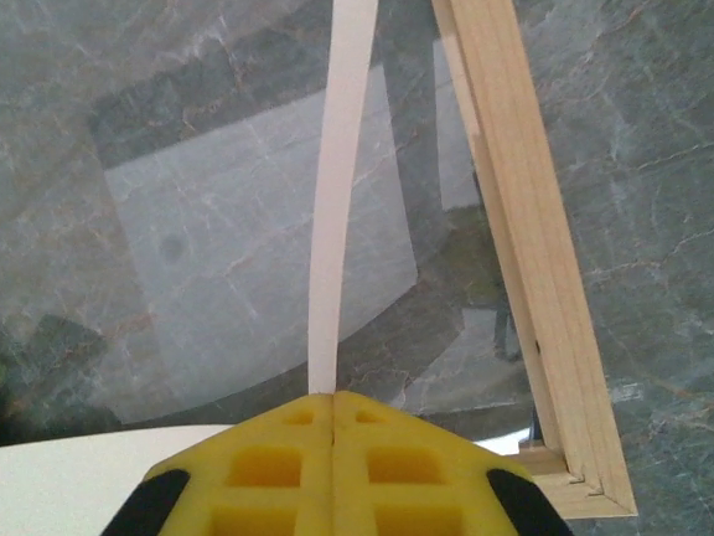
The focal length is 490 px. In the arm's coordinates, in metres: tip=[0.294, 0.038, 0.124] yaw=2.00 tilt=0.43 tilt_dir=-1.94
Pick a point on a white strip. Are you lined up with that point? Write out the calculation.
White strip: at (343, 127)
Going straight down, the gripper lands at: (421, 281)
Gap right in the picture ≈ -0.033 m
Gap up in the picture ≈ 0.062 m
Picture right, in the arm's axes = (cos(yaw), sin(yaw)) = (cos(2.00), sin(2.00)) = (-0.416, 0.909)
Picture up, in the arm's axes = (-sin(yaw), cos(yaw)) = (-0.909, -0.416)
Move = gap right · picture right + gap up · picture up = -0.033 · (-0.416, 0.909) + 0.062 · (-0.909, -0.416) = (-0.043, -0.056) m
Target = tip + move = (0.294, 0.038) + (-0.043, -0.056) = (0.251, -0.018) m
Length of the move = √((-0.043)² + (-0.056)²) = 0.071 m
Lined up (within 0.02 m)? 0.071 ≥ 0.02, so no
